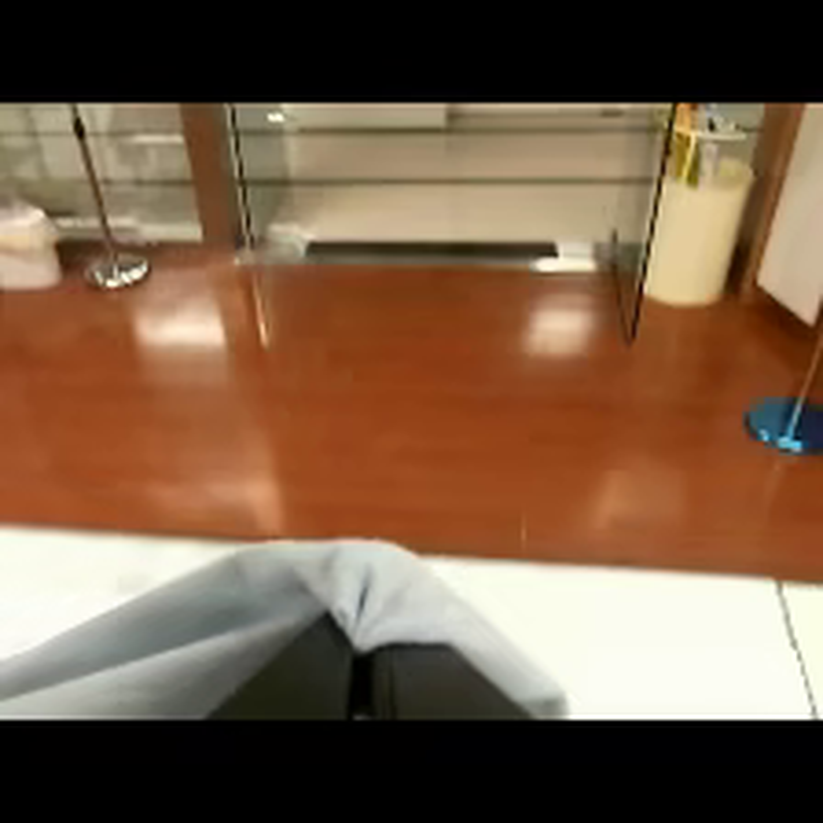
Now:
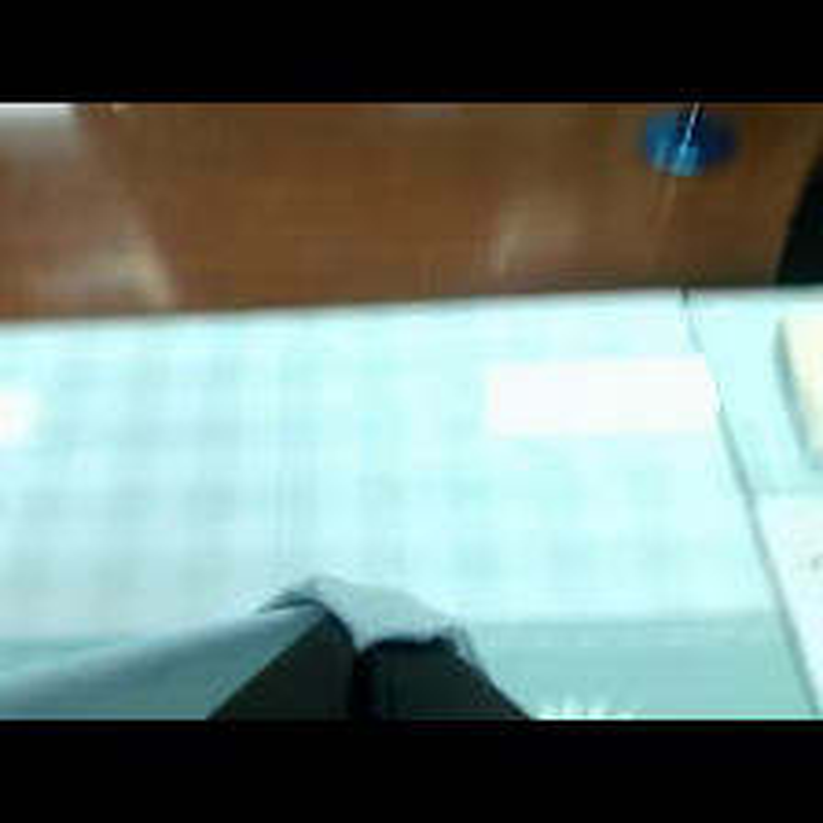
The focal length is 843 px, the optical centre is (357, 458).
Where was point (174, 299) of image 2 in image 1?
[286, 527]
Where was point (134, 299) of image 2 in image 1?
[249, 522]
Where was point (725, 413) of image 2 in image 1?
out of view
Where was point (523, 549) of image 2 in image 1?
out of view
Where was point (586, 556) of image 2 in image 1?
out of view
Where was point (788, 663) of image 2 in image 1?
out of view
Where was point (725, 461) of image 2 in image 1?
out of view
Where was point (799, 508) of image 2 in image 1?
out of view
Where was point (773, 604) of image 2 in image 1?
out of view
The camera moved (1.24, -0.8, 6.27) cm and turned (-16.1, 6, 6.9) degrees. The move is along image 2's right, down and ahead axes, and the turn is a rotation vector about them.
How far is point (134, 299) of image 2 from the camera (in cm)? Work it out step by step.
Match in image 1: (249, 522)
Lens distortion: small
Corrected for the turn = (249, 522) rotated by (16.1, -6, -6.9) degrees = (149, 300)
Shift in x = 149 - 134 = 15 px
Pixels from centre = 149 - 357 = -208 px
Depth = (focal length · move right - pixels from centre · move ahead) / shift = (843 · 1.24 - (-208) · 6.27) / 15 = (1045.32 - (-1304.16)) / 15 = 2349.48 / 15 = 156.6 cm
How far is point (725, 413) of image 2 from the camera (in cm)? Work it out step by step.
Match in image 1: out of view, so can't triangulate
Depth by eye ≈ 78.7 cm
